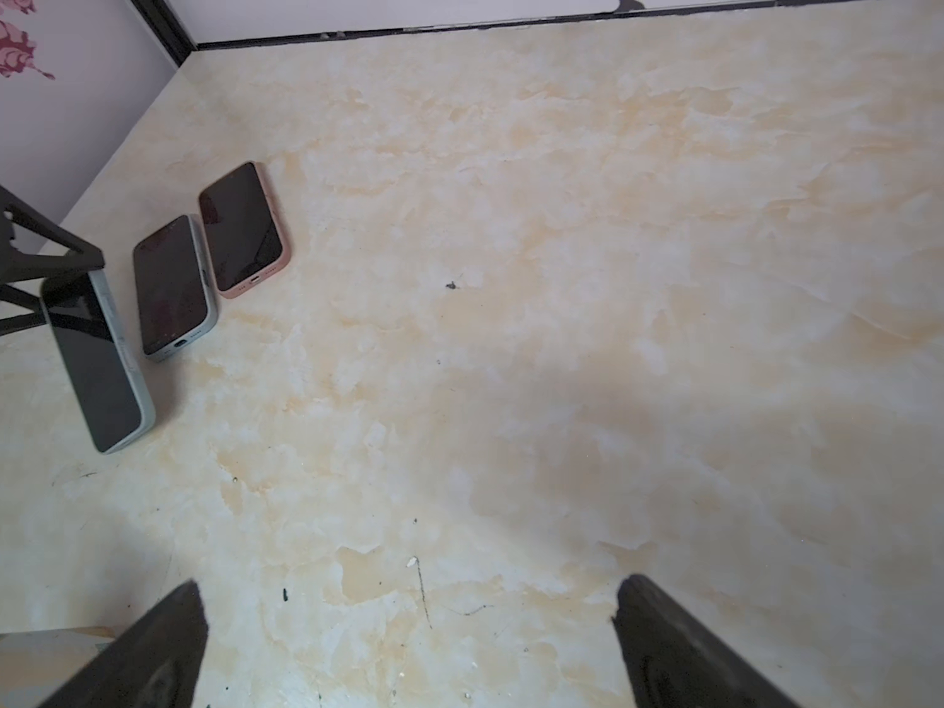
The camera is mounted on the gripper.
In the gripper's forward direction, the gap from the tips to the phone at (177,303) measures 31.1 centimetres.
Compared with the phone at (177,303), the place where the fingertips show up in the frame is lower.
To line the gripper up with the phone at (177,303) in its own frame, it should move 22.1 centimetres to the left and 4.1 centimetres down.
